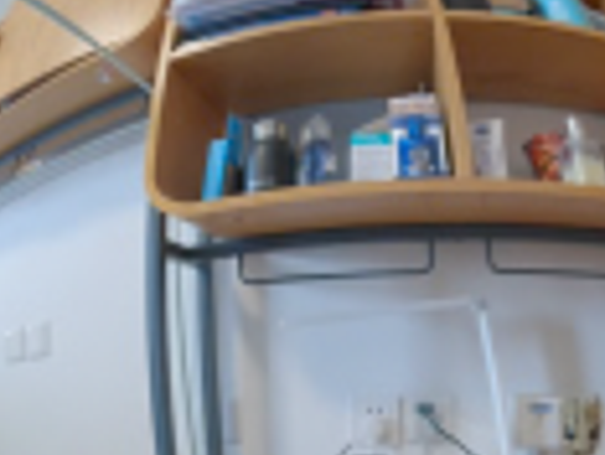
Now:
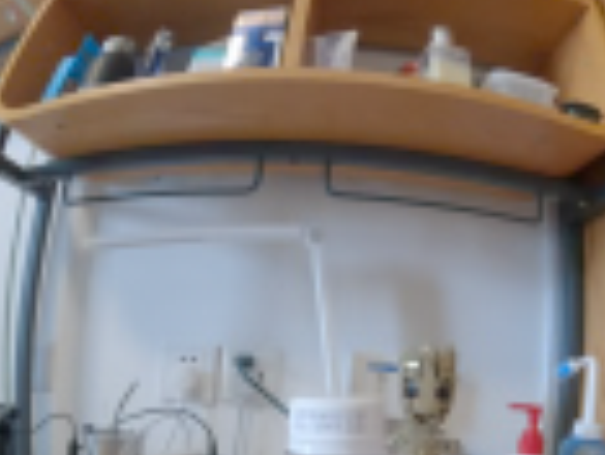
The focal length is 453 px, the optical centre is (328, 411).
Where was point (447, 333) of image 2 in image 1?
[584, 372]
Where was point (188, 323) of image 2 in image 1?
[370, 378]
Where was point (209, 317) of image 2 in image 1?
[388, 373]
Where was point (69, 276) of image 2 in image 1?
[246, 340]
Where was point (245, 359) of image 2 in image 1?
[426, 406]
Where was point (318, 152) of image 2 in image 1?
[479, 232]
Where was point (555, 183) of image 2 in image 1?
out of view
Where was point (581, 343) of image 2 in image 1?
out of view
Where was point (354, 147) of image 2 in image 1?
[507, 226]
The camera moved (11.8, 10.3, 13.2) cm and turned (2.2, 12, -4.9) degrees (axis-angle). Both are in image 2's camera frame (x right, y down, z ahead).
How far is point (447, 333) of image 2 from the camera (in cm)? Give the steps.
Match in image 1: (584, 372)
Lens distortion: too large to triangulate
Estimated depth ≈ 63.6 cm
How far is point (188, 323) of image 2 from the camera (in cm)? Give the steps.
Match in image 1: (370, 378)
Lens distortion: too large to triangulate
Estimated depth ≈ 62.9 cm
